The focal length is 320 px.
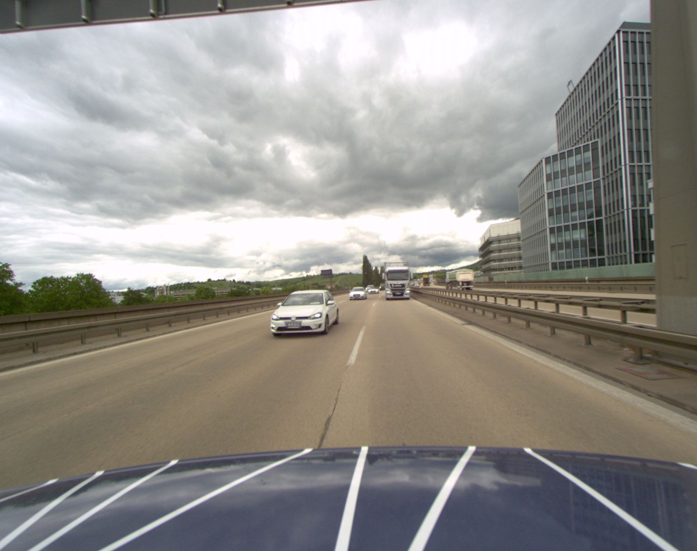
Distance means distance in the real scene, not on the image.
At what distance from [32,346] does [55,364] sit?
0.72m

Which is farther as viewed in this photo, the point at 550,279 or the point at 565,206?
the point at 565,206

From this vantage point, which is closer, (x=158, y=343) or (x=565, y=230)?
(x=158, y=343)

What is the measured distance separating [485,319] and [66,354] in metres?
13.6

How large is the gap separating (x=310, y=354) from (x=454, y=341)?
3.95m

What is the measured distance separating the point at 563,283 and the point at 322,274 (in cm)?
3771

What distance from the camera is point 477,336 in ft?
29.9

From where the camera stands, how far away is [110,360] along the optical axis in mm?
8483

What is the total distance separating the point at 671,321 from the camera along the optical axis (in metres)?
4.46

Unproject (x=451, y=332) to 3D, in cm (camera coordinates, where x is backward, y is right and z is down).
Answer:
(-1016, 340, 187)

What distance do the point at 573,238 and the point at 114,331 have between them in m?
85.0

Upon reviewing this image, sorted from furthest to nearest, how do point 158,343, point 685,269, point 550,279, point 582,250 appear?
point 582,250
point 550,279
point 158,343
point 685,269

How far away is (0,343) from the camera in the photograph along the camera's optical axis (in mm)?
7613

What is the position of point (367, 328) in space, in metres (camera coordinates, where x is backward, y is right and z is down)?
(-12.05, 0.76, 2.05)

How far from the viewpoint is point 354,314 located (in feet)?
58.1

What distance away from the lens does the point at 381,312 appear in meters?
18.1

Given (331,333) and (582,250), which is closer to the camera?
(331,333)

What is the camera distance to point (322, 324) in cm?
983

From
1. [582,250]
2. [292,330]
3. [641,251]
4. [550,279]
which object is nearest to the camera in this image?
[292,330]

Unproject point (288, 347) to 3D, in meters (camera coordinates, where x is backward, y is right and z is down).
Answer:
(-8.87, -1.64, 2.04)

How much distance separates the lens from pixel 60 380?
6.64 m

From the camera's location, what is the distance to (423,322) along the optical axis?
42.8ft

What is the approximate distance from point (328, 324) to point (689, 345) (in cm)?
841
